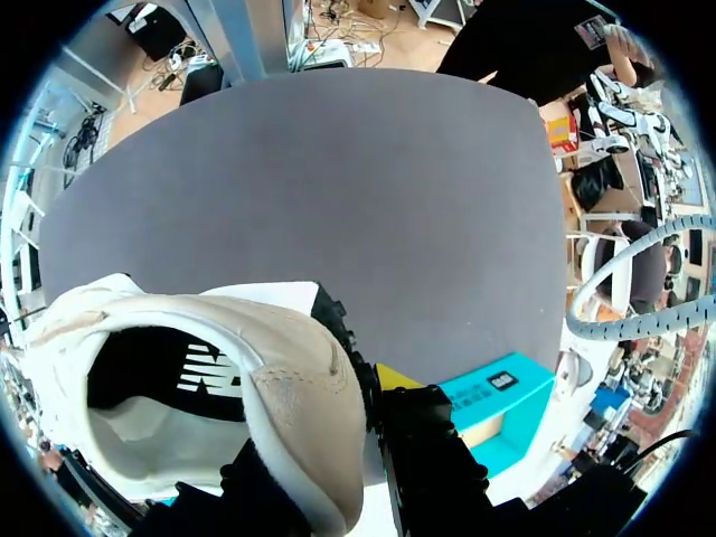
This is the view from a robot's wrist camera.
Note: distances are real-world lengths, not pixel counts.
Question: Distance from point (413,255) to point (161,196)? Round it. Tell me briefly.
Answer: Looks like 46 centimetres.

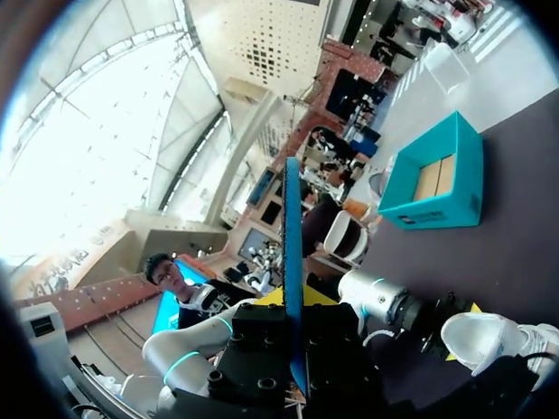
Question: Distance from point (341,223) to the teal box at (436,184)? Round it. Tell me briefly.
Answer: Looks like 122 centimetres.

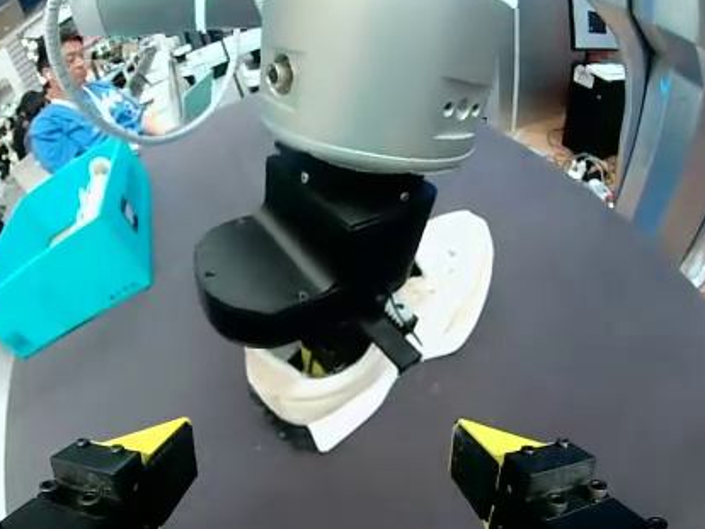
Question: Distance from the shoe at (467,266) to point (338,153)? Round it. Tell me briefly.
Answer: Looks like 24 centimetres.

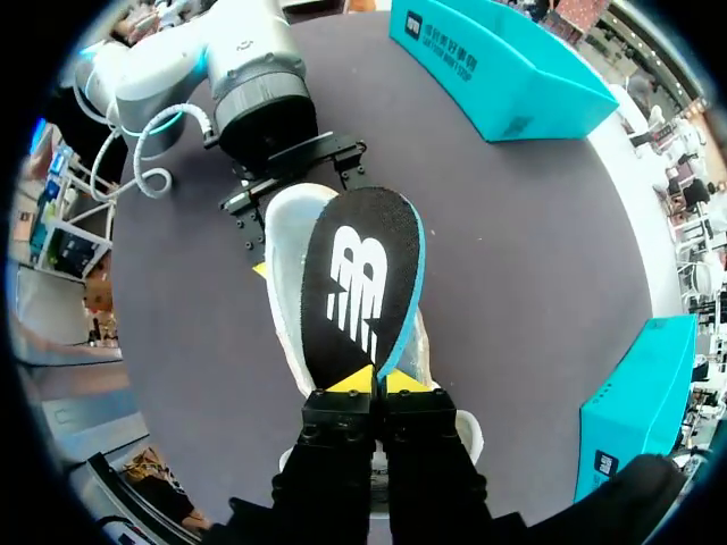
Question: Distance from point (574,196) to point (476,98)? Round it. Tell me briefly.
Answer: Looks like 21 centimetres.

